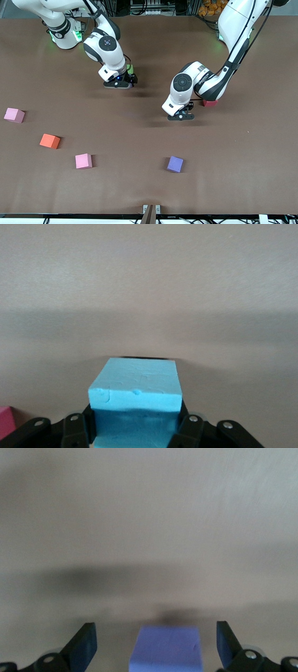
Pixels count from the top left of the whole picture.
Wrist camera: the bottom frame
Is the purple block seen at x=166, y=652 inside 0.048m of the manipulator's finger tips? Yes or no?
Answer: Yes.
